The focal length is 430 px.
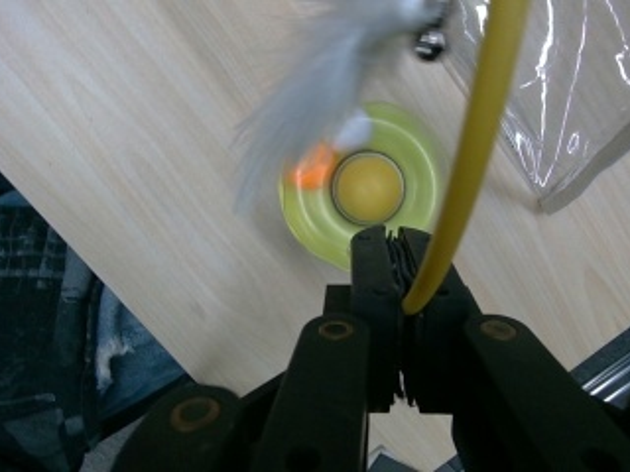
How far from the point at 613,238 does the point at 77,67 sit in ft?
1.13

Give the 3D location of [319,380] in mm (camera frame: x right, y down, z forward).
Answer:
(1, 21, 61)

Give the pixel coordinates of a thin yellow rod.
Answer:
(473,148)

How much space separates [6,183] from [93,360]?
153 mm

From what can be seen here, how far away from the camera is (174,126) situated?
0.25 metres

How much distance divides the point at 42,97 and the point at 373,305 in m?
0.25

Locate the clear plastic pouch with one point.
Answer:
(617,67)

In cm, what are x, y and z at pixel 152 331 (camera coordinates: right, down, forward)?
(-9.9, 5.9, 27.4)

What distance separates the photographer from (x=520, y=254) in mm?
270

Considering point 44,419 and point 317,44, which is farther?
point 44,419

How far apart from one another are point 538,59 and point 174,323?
0.908 ft

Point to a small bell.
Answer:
[430,38]

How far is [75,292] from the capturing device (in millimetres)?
275

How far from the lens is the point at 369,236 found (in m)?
0.12

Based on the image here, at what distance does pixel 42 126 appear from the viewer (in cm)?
25.2

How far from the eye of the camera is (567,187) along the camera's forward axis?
0.26 metres

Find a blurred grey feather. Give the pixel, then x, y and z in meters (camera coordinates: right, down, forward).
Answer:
(317, 75), at (0.002, -0.093, 0.249)

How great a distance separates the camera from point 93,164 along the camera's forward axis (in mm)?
256

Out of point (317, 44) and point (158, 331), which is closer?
point (317, 44)

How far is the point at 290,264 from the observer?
26.9cm
